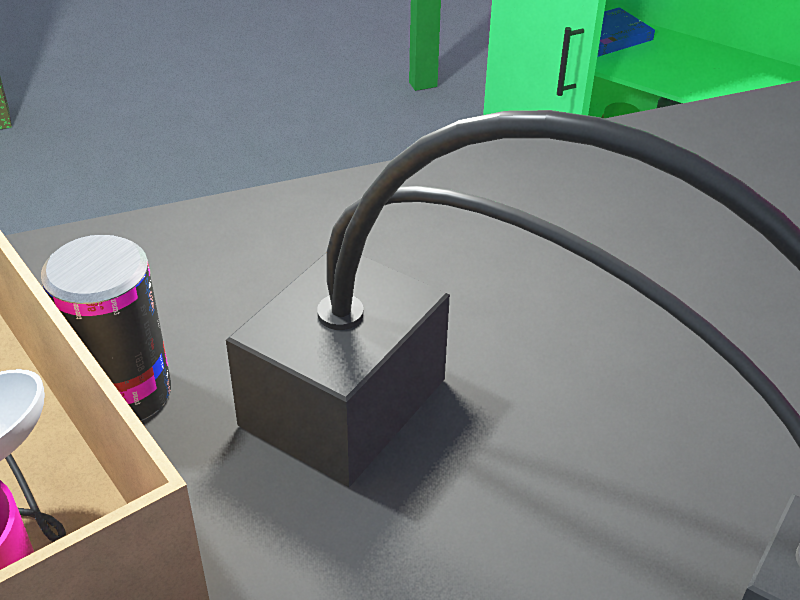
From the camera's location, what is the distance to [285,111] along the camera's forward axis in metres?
2.737

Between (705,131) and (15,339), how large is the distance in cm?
65.5

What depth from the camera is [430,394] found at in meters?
0.739

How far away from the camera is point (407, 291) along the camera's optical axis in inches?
27.39

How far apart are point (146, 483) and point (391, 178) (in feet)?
0.722

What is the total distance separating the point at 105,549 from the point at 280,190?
462 mm

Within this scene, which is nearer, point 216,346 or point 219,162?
point 216,346

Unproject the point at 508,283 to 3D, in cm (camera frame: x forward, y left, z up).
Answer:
(83.5, -8.7, 1.3)

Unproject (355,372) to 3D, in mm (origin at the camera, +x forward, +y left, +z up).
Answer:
(639, 27, -45)

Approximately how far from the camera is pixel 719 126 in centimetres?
101.2

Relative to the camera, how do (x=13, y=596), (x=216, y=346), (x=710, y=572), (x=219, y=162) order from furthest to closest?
1. (x=219, y=162)
2. (x=216, y=346)
3. (x=710, y=572)
4. (x=13, y=596)

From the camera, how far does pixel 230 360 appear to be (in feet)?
2.208

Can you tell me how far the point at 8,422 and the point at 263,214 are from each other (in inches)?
13.57

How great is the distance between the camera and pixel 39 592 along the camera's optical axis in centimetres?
50.9

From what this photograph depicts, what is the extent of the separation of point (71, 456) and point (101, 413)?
10.0 centimetres

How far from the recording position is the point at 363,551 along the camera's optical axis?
64.4 cm

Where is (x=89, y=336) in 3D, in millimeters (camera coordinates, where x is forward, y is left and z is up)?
(655, 196, -23)

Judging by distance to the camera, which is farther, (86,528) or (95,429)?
(95,429)

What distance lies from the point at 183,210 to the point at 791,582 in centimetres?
57.5

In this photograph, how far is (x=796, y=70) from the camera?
1.947 m

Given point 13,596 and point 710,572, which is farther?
point 710,572

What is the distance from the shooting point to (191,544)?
1.846 ft

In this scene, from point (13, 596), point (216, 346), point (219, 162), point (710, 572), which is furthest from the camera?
point (219, 162)
